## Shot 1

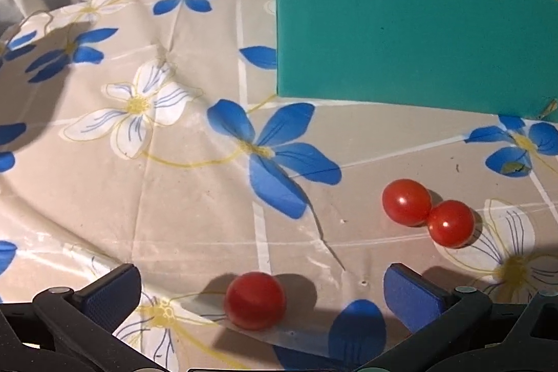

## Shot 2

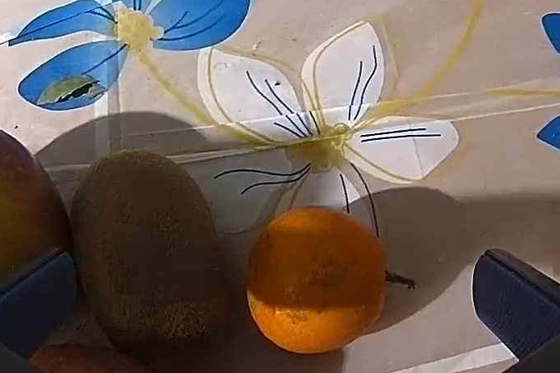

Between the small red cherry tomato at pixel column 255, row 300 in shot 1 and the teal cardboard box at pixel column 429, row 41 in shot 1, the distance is 19.8 centimeters.
